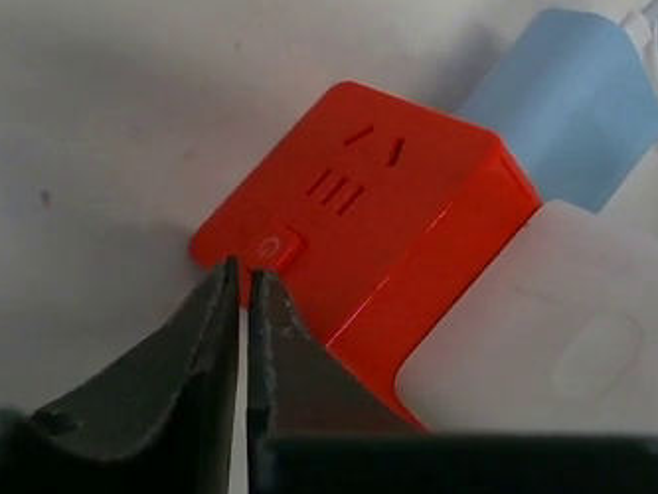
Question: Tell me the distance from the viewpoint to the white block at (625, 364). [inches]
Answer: 5.0 in

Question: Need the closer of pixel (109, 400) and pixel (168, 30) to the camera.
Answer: Pixel (109, 400)

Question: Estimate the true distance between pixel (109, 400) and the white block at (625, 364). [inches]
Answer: 3.2 in

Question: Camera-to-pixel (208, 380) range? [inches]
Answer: 3.6 in

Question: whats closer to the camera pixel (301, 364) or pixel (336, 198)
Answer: Pixel (301, 364)

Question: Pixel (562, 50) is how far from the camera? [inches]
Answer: 7.0 in

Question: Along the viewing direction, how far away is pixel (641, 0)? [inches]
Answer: 9.7 in

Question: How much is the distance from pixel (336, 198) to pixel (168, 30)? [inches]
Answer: 2.1 in

